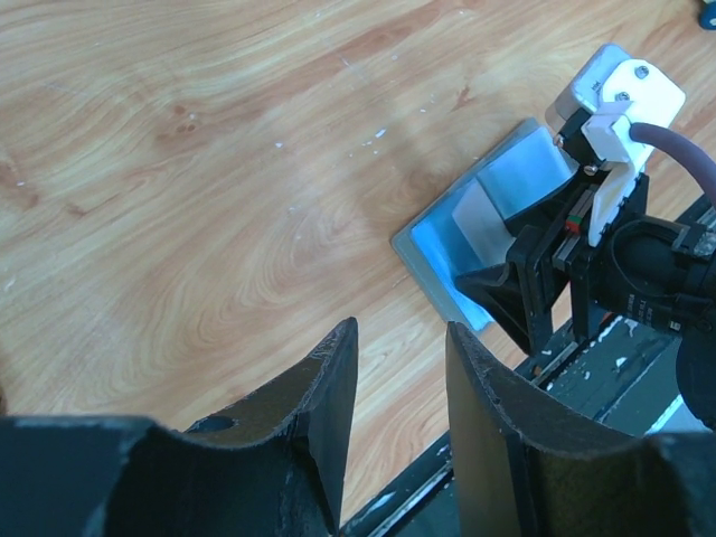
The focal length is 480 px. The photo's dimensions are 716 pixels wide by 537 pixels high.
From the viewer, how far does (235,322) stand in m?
0.303

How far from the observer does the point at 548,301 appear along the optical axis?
10.02 inches

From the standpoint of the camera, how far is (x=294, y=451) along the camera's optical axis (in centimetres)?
6.1

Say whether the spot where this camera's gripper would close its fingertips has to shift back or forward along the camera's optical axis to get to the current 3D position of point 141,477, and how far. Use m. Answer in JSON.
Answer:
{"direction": "back", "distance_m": 0.116}

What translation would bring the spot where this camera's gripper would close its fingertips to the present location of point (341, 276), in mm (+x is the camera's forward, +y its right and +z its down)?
(177, -24, -13)

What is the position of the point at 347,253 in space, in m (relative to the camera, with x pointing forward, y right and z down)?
(0.326, -0.006, -0.010)

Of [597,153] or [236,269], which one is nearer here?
[597,153]

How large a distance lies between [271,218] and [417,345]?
0.444 feet

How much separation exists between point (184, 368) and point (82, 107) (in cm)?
15.3

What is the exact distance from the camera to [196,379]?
0.971 feet

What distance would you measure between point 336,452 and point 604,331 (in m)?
0.395

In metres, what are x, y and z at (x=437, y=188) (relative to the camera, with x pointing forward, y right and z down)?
(0.349, 0.059, -0.058)

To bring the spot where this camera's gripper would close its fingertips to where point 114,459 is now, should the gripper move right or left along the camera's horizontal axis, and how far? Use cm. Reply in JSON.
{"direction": "left", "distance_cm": 2.9}

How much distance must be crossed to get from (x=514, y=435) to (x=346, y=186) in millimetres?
273

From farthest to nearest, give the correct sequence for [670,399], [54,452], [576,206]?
[670,399] > [576,206] > [54,452]

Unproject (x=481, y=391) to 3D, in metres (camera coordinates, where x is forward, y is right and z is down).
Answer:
(0.088, 0.023, 0.023)

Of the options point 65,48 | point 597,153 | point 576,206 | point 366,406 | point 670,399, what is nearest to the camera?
point 597,153

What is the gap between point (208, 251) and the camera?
0.296 meters

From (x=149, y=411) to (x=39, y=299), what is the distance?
0.083 m

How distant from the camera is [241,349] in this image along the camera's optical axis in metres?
0.304

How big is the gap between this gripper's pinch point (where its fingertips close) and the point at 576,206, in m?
0.138

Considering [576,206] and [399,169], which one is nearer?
[576,206]

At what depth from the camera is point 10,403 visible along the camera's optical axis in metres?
0.265

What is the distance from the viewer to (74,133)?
0.887ft

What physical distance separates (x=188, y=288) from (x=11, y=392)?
0.099 m

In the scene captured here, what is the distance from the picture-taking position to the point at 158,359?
289 millimetres

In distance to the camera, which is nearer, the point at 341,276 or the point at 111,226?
the point at 111,226
